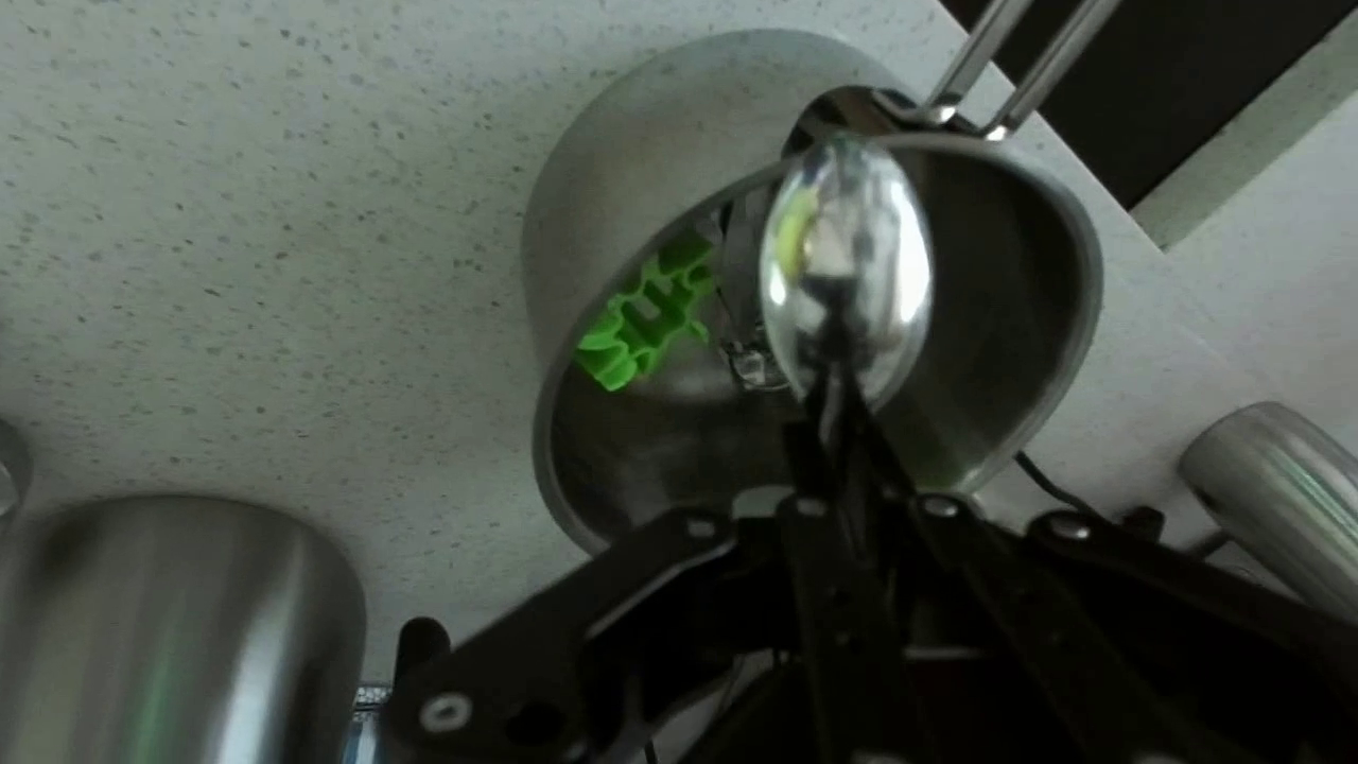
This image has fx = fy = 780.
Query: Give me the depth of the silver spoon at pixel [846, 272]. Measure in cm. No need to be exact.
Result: About 15 cm.
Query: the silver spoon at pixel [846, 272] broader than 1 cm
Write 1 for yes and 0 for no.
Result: 1
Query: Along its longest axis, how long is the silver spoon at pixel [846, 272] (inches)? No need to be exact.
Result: Estimated 2 in.
